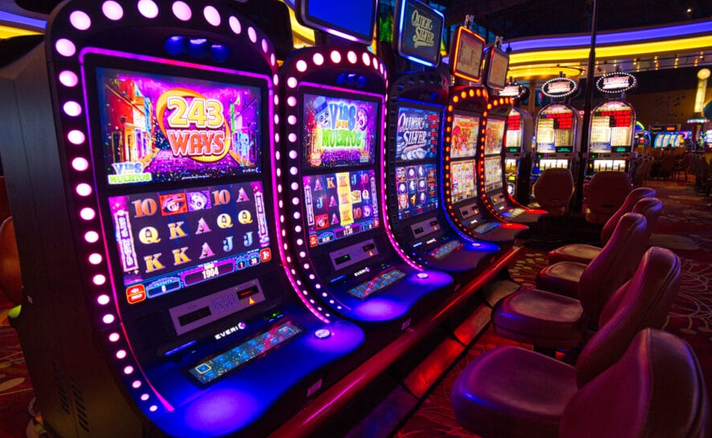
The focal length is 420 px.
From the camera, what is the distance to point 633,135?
7213 millimetres

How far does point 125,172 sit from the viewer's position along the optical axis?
1336 mm

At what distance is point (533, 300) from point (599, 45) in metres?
12.0

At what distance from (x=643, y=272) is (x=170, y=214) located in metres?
1.52

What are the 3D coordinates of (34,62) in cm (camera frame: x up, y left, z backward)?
(44, 90, -119)

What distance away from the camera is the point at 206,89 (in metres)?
1.54

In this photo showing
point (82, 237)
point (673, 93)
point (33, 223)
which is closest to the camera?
point (82, 237)

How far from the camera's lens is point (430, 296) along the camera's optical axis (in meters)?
2.31

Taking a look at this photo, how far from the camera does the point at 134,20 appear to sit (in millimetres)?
1166

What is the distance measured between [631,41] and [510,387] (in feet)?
42.2

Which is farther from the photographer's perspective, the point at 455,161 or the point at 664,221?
the point at 664,221

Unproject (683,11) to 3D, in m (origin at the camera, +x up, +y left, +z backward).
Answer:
(6.81, -10.76, -13.80)

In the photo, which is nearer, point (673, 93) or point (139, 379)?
point (139, 379)

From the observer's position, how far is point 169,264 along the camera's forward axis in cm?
147

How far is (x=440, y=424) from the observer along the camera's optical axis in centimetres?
233

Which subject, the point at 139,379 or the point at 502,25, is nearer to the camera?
the point at 139,379

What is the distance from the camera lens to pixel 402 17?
299 centimetres

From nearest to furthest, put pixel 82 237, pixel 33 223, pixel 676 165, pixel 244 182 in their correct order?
pixel 82 237, pixel 33 223, pixel 244 182, pixel 676 165

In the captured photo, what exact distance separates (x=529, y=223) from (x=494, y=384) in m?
3.17

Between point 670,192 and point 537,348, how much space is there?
41.3 feet

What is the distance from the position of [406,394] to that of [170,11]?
7.03 feet

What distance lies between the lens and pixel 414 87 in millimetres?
2785

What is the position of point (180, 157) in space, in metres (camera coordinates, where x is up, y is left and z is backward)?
(0.22, 0.62, -1.49)
